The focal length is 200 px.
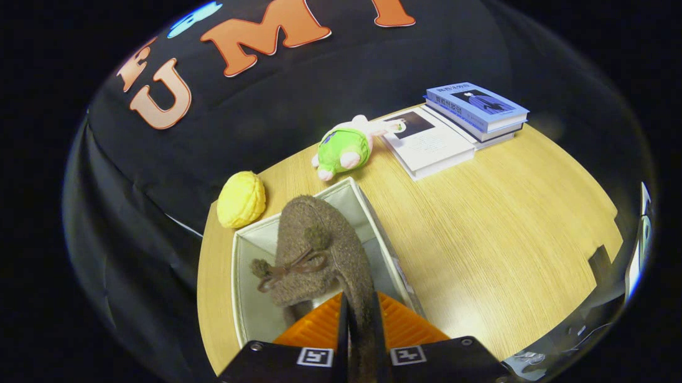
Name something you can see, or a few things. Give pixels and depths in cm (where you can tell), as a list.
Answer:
- fuzzy brown shoe [321,253]
- wooden table [501,228]: 26.5 cm
- green plush toy [346,147]: 40.4 cm
- knobbly yellow ball [241,199]: 48.3 cm
- open box [246,278]: 22.0 cm

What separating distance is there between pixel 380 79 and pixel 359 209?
0.59 meters

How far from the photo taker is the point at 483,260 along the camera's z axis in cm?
24.7

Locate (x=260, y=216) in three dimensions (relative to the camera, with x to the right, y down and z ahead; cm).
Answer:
(-23.1, 7.5, 54.7)

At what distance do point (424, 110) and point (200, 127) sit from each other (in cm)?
75.5

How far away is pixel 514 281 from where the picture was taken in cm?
19.7

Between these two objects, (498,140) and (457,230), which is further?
(498,140)

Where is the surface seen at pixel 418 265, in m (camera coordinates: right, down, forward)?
(0.124, 0.136, 0.291)

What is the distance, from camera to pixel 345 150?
404 millimetres

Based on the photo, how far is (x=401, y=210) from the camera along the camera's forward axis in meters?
0.38

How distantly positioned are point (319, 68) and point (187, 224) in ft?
3.50

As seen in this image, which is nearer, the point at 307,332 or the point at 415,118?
the point at 307,332

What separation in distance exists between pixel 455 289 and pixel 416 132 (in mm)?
410

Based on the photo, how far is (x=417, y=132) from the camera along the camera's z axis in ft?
1.52

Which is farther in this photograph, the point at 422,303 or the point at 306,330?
the point at 422,303

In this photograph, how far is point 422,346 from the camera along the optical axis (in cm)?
5.5

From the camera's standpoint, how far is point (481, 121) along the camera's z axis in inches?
13.03

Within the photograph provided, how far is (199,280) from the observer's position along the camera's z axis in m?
0.50
